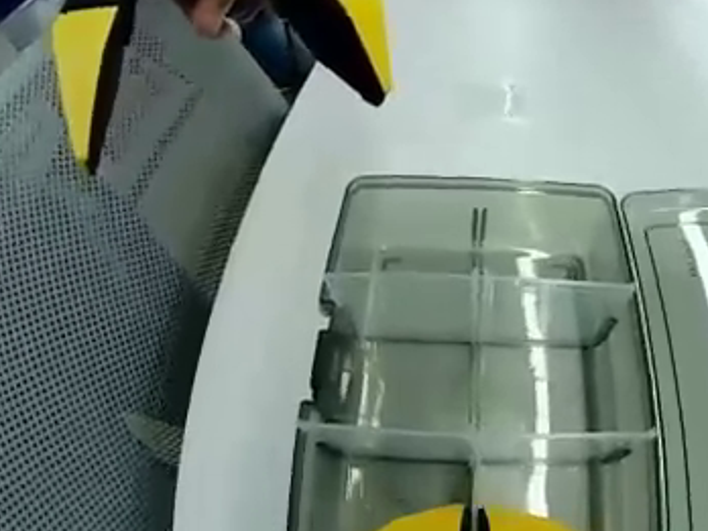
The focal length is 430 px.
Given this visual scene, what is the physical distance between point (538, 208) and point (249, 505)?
0.183 meters

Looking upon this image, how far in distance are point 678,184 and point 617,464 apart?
0.192 m

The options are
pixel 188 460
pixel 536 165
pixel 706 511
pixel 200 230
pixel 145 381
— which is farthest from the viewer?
pixel 200 230

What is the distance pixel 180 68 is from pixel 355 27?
18.3 cm

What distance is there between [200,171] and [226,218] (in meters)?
0.037

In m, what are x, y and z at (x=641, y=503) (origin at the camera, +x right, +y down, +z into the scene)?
(0.090, 0.077, 0.100)

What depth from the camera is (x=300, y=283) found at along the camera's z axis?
0.728ft

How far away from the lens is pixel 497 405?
0.537ft

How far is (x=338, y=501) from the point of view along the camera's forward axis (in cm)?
15.4

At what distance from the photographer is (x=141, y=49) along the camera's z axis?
0.227 m

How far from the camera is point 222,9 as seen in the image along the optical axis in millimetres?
158

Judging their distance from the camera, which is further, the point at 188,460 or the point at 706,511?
the point at 188,460

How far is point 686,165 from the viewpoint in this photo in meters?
0.221

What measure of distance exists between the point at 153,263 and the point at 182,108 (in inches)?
4.02

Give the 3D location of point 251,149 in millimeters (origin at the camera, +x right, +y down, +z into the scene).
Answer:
(-77, -84, 299)

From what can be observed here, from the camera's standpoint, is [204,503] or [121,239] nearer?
[204,503]

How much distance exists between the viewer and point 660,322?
13.3 centimetres

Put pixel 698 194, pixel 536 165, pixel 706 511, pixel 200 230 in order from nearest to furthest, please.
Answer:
pixel 706 511
pixel 698 194
pixel 536 165
pixel 200 230

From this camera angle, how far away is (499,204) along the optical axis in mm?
180

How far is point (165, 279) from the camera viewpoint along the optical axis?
0.238 meters

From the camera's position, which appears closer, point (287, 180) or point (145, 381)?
point (145, 381)

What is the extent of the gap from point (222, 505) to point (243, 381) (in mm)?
60

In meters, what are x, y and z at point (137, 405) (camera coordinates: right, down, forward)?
(-0.121, 0.069, 0.202)
